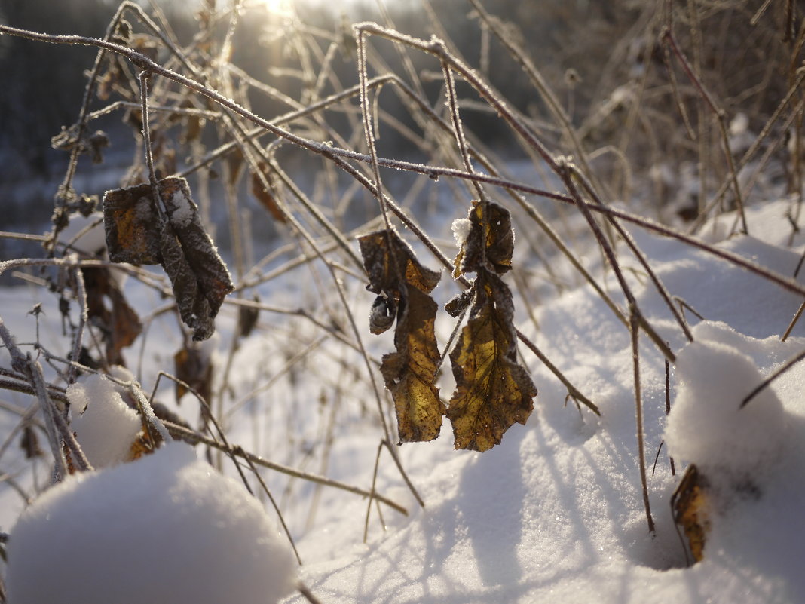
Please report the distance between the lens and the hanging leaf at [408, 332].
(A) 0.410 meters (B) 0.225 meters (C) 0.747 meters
B
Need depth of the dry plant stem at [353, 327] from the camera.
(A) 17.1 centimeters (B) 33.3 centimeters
B
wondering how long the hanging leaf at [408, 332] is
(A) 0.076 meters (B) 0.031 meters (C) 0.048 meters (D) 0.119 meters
A
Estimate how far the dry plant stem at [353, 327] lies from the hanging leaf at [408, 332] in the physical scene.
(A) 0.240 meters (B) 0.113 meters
B
